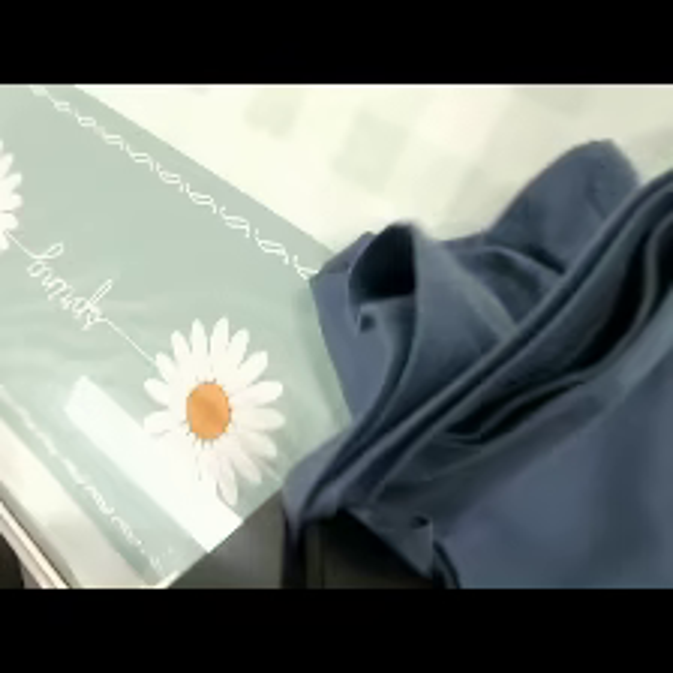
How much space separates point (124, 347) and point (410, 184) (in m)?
0.235

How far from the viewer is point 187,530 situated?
1.498 feet

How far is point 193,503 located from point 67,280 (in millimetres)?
201

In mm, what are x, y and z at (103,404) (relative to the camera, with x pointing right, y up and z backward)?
(-137, -21, -500)

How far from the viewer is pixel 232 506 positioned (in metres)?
0.436

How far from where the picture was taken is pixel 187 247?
45.7 cm

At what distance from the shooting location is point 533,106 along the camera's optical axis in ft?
1.091

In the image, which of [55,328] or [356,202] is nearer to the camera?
[356,202]

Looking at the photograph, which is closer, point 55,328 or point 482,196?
point 482,196

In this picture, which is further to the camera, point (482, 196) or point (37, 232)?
point (37, 232)

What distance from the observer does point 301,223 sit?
408 millimetres

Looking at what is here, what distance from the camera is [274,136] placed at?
1.414 feet

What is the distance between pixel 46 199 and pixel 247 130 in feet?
0.616

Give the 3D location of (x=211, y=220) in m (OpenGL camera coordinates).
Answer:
(-0.052, 0.100, -0.445)

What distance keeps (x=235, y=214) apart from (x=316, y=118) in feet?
0.251

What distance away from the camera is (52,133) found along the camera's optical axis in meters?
0.532

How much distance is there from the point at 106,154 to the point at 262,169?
136 millimetres

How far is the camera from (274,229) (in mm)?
417

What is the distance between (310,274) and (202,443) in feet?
0.438

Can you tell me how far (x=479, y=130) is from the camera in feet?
1.141

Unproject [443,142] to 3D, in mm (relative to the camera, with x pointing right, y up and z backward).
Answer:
(78, 121, -359)
